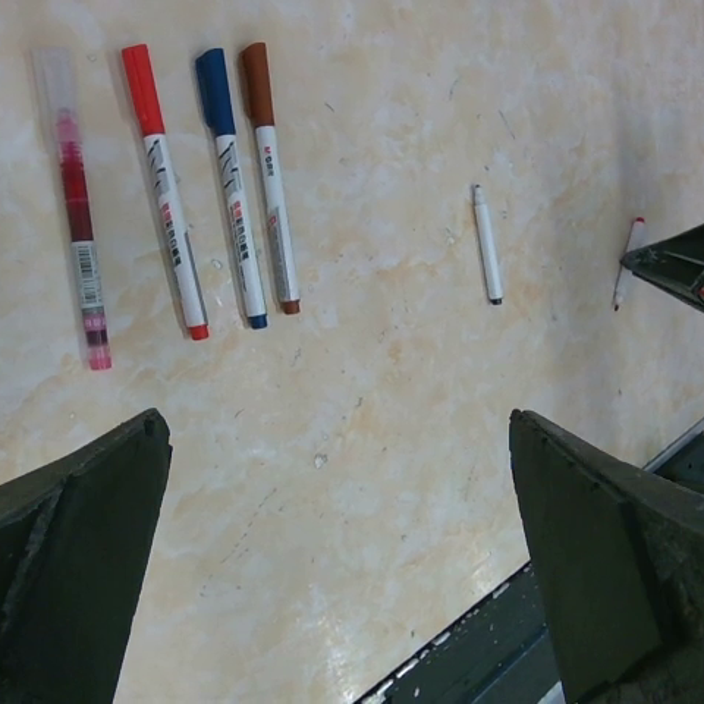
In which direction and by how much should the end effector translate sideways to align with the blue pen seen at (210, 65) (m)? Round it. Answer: My estimate is 0.07 m to the left.
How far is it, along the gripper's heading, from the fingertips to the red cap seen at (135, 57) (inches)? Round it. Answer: Around 7 in to go.
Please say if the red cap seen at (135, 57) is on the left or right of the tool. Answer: I'd say left.
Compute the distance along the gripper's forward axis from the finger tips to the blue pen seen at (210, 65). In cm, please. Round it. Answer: 21 cm along the approach axis.
